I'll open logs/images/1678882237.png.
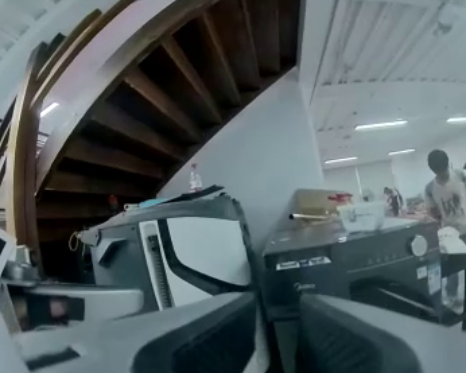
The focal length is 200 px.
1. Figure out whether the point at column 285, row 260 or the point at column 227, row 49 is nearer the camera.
The point at column 285, row 260
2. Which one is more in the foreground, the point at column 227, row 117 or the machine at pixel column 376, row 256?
The machine at pixel column 376, row 256
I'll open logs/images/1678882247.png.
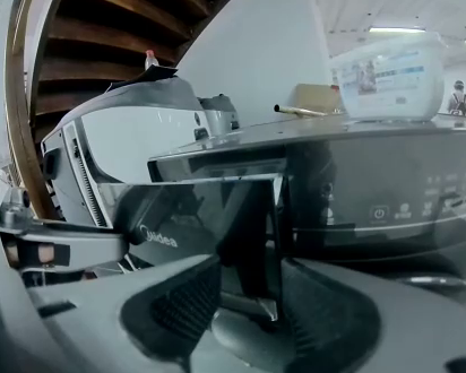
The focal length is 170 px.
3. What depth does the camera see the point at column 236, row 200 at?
About 0.10 m
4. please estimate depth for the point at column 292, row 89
About 1.30 m
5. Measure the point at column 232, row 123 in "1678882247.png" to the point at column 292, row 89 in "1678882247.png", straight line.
About 0.65 m
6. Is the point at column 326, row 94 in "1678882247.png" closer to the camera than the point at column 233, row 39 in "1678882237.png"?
Yes
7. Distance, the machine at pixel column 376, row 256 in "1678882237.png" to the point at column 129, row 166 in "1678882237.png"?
About 1.72 m
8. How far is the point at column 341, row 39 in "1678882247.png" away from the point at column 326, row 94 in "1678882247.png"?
About 2.83 m
